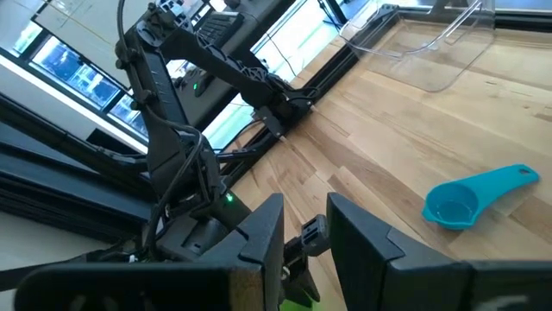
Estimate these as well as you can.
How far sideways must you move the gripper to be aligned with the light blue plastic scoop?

22.6 cm right

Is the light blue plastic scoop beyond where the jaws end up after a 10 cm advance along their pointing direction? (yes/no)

yes

